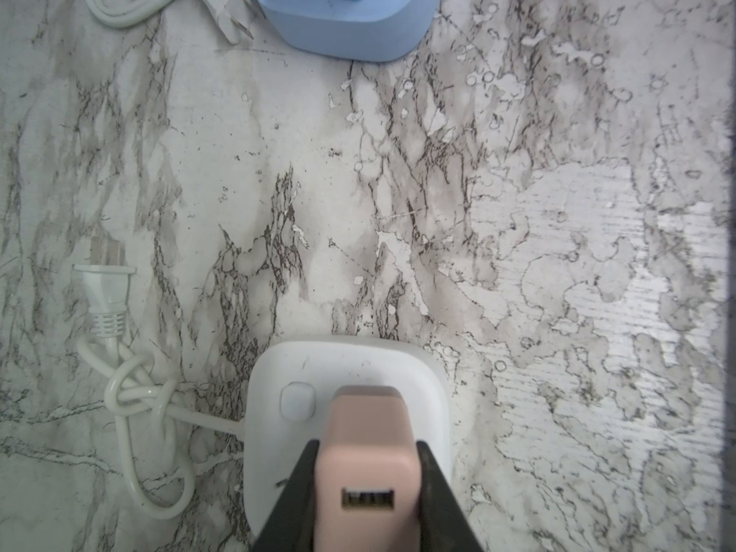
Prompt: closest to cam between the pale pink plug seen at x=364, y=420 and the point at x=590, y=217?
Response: the pale pink plug seen at x=364, y=420

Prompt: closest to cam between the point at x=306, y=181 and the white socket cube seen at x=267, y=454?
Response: the white socket cube seen at x=267, y=454

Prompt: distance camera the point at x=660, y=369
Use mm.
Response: 134 mm

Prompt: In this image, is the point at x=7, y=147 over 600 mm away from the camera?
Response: no

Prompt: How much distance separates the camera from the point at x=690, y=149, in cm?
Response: 13.6 cm

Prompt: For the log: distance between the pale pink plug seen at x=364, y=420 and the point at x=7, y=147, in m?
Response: 0.367 m

